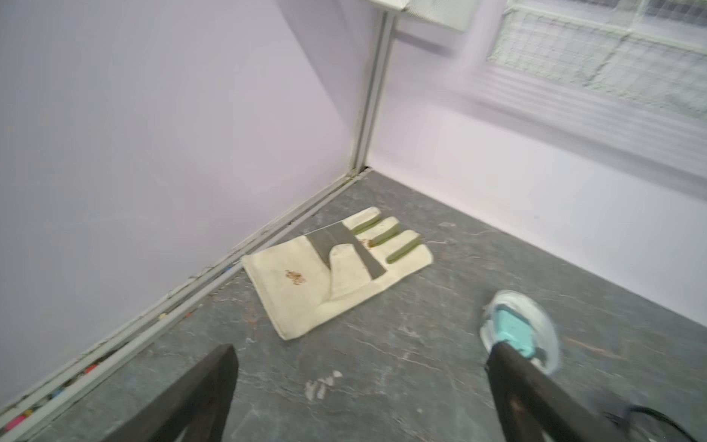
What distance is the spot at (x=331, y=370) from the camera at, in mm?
I'd say 261 millimeters.
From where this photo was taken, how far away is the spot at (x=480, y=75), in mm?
464 millimeters, roughly.
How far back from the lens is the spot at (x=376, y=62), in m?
I'd say 0.532 meters.
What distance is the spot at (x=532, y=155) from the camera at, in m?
Roughly 0.475 meters.
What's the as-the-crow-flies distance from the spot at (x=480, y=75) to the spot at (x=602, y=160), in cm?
Close to 24.9 centimeters.
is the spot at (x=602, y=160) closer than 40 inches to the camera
Yes
